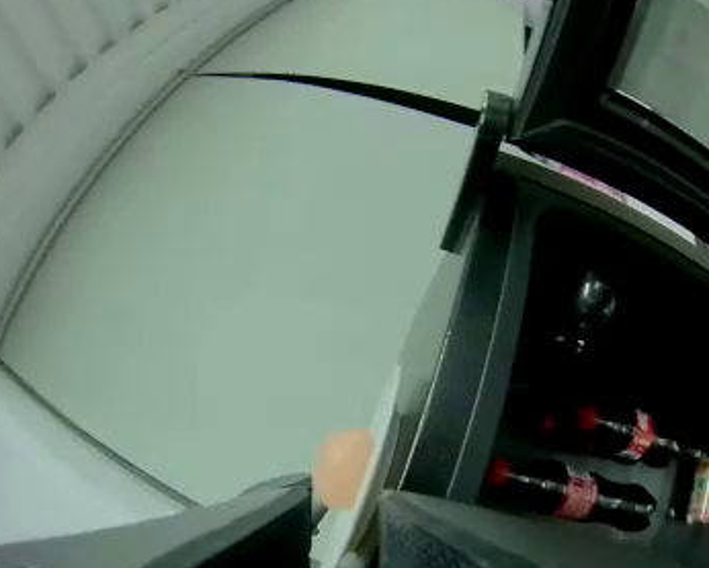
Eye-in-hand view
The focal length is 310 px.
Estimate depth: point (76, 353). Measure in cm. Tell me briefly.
Point (76, 353) lies at roughly 81.2 centimetres from the camera.

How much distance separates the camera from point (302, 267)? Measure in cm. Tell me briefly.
Point (302, 267) appears at a camera distance of 96.2 centimetres.

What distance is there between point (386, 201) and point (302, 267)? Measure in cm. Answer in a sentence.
The direct distance between point (386, 201) and point (302, 267) works out to 39.1 centimetres.

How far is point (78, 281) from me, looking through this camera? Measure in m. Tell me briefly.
The z-distance from the camera to point (78, 281) is 0.946 metres.

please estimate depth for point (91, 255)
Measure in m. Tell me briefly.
The distance between the lens and point (91, 255) is 1.000 metres.

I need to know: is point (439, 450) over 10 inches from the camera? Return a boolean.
False

